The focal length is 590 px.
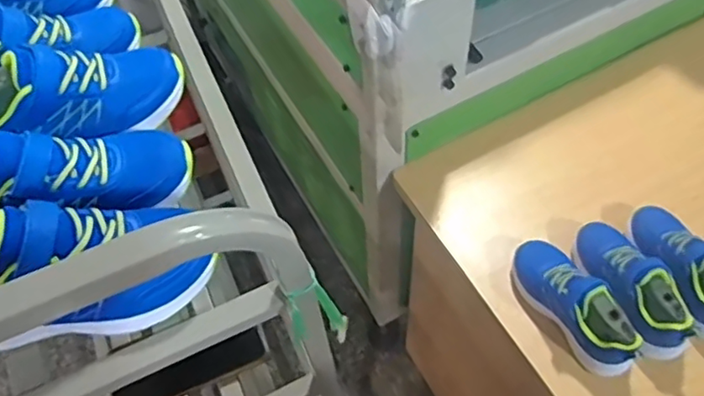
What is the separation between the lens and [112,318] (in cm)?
40.0

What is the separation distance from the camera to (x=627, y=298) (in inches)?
27.01

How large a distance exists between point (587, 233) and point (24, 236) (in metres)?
0.646

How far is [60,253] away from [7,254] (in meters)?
0.029

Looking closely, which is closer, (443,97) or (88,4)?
(88,4)

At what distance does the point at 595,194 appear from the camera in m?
0.836

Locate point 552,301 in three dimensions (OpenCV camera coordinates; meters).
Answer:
(0.232, 0.118, 0.701)

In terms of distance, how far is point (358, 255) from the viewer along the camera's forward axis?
1.198 meters

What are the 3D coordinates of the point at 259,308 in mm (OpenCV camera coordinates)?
(-66, 77, 422)

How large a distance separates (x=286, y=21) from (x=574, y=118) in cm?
47.1

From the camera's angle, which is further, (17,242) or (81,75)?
(81,75)

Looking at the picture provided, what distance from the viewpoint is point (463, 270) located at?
2.538ft

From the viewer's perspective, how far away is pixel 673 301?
0.660 meters

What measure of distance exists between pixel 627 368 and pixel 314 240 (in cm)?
101.2

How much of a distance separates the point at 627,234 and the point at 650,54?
1.196 ft

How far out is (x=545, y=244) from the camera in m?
0.748

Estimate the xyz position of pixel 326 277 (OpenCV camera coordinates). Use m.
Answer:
(-0.069, 0.207, 1.582)

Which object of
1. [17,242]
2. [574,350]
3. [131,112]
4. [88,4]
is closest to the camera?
[17,242]

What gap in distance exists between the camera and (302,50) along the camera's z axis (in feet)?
2.916

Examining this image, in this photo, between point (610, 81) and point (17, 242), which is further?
point (610, 81)

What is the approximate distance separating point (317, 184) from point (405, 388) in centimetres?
52.6

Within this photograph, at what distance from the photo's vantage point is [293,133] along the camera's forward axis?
4.114 ft

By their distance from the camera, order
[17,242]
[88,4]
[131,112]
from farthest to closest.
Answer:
[88,4], [131,112], [17,242]
